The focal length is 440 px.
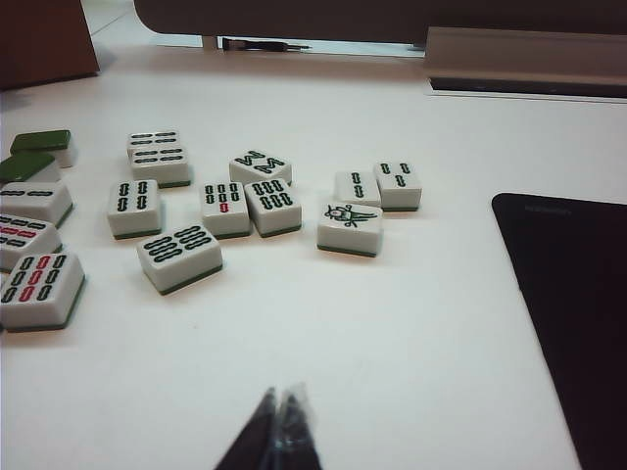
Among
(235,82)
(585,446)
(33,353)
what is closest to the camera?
(585,446)

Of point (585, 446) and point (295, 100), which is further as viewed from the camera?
point (295, 100)

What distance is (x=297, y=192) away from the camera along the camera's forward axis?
37.6 centimetres

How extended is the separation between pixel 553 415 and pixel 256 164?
26.7 cm

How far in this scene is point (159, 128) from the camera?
0.461 metres

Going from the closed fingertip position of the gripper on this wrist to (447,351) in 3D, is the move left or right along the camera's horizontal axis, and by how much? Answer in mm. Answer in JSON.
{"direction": "right", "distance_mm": 80}

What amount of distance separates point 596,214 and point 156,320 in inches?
13.33

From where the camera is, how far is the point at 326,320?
0.264 m

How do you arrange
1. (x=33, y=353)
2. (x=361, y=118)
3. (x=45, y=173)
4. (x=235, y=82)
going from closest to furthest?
(x=33, y=353) < (x=45, y=173) < (x=361, y=118) < (x=235, y=82)

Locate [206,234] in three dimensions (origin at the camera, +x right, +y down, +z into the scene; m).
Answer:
(-0.076, -0.001, 0.290)

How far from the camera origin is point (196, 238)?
287mm

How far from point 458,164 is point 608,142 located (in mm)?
184

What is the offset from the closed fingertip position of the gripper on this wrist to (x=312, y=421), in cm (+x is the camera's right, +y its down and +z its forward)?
(0.5, 5.1, 11.9)

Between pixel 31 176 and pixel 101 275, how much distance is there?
12.4 centimetres

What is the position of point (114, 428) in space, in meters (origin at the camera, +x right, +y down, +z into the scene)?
(-0.097, 0.089, 0.208)

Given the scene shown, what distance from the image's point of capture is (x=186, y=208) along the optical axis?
35.2cm

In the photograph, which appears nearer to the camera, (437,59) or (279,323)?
(279,323)

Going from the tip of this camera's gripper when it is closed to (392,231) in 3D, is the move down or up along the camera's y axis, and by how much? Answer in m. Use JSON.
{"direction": "up", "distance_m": 0.041}

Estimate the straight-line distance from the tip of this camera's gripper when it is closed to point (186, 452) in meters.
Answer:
0.131

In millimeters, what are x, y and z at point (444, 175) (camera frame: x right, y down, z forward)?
(112, -55, 406)

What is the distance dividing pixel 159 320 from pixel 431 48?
0.545 metres

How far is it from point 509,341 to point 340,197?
5.96 inches

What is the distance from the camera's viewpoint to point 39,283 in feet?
0.817

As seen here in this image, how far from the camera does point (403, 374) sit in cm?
23.7

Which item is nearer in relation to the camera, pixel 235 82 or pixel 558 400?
pixel 558 400

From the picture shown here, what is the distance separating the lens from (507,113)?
52.8cm

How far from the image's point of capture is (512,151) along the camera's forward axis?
44.8cm
